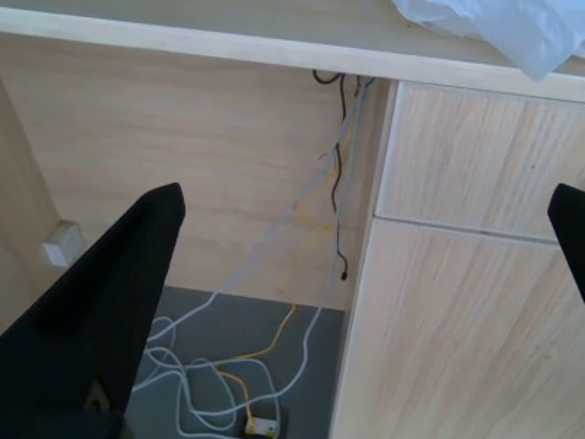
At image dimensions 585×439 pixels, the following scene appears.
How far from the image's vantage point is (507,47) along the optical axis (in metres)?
0.258

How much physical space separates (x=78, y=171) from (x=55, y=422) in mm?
1094

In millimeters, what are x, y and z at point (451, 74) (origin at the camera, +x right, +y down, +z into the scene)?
(95, -87, 276)

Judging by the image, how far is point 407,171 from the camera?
1.078 feet

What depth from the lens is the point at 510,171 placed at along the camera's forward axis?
31.1 cm

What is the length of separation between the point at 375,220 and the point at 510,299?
0.146 m

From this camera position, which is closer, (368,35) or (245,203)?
(368,35)

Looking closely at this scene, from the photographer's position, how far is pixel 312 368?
110.7 centimetres

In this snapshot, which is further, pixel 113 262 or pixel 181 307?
pixel 181 307

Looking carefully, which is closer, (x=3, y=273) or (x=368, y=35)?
(x=368, y=35)

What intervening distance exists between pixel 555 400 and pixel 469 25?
429 mm

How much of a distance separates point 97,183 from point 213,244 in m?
0.284

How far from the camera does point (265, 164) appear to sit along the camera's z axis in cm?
95.4

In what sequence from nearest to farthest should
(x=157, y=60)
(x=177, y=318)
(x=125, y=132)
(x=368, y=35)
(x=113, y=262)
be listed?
(x=113, y=262) < (x=368, y=35) < (x=157, y=60) < (x=125, y=132) < (x=177, y=318)

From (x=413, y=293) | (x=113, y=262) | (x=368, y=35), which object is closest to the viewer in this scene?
(x=113, y=262)

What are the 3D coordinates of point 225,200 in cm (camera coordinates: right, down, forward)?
(-14.2, -4.0, 104.0)

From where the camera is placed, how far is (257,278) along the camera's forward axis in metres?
1.200

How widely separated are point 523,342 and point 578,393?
0.385ft

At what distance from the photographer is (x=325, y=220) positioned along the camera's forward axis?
1.017 m

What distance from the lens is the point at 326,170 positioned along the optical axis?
916 millimetres

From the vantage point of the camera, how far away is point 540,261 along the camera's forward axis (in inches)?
14.23

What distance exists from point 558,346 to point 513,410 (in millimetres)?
141

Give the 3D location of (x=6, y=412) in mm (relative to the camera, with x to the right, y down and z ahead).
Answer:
(-37, 25, 66)
